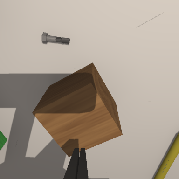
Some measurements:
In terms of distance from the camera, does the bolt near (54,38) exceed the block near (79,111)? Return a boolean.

True

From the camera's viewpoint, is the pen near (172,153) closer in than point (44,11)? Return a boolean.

False

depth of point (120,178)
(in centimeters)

The camera is 22.3 centimeters from point (120,178).

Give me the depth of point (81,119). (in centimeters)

Roughly 12.4 centimeters.

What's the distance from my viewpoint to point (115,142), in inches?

About 7.7 inches from the camera.

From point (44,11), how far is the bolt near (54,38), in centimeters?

Close to 2.3 centimeters.

